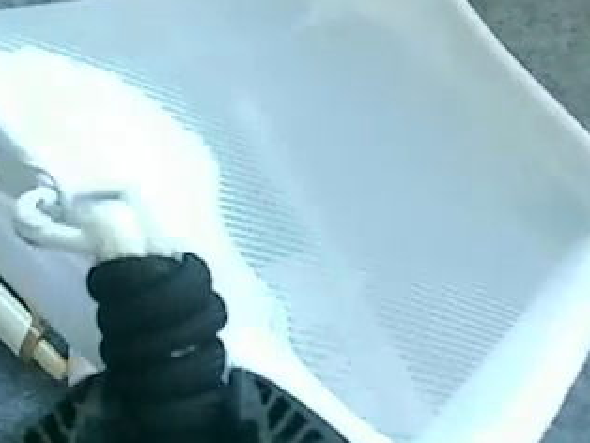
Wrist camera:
**Question:** So how much further back is pixel (534, 134) than pixel (66, 136), then (cm)? Just the number.
**Answer:** 17.8

**Question:** Compute the depth difference, pixel (326, 235) minus pixel (123, 376). Report lengths in cm. Just the number.
**Answer:** 14.7

**Question:** From the camera, how far is pixel (350, 130) (cm)? Just the number.
**Answer:** 29.0

